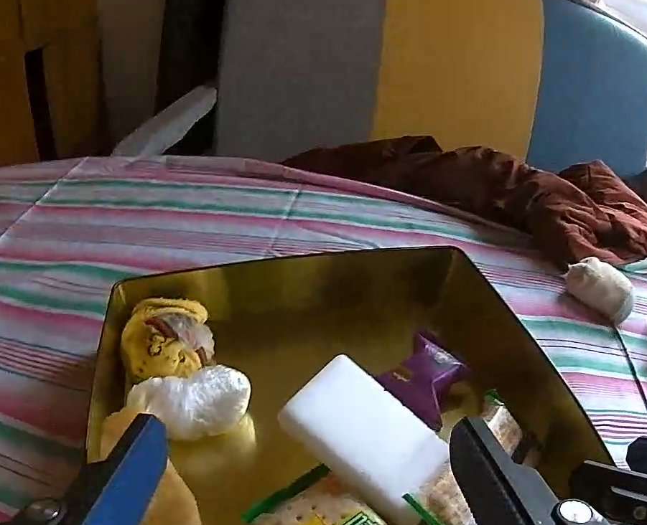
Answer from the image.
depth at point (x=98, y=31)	1.15 meters
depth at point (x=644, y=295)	0.44 meters
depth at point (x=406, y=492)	0.20 meters
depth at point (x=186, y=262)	0.41 meters
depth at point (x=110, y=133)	1.35 meters
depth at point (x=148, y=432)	0.10 meters
